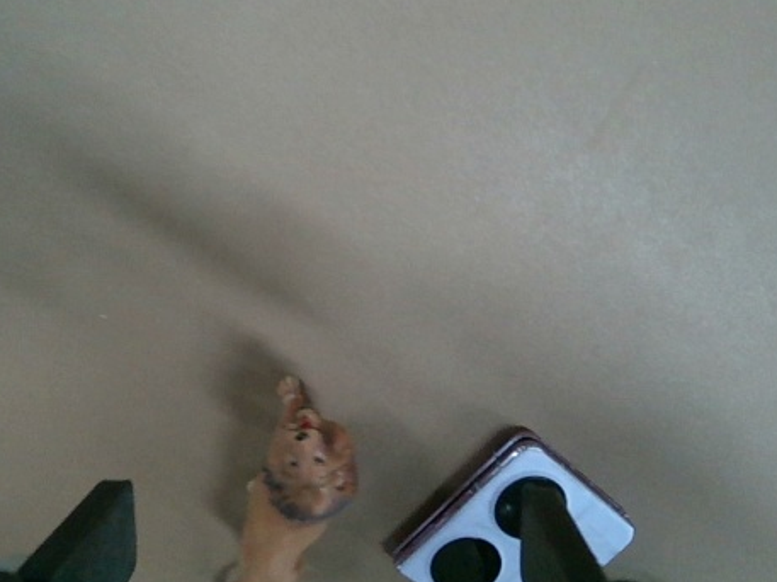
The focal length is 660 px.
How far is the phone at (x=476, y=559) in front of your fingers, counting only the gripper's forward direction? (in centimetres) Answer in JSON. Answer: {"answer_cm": 10.9}
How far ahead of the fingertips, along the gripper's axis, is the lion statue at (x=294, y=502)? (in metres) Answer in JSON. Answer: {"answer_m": 0.050}
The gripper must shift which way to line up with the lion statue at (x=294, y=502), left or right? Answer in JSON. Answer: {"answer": "left"}
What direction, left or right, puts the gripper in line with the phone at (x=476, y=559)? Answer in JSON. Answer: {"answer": "right"}
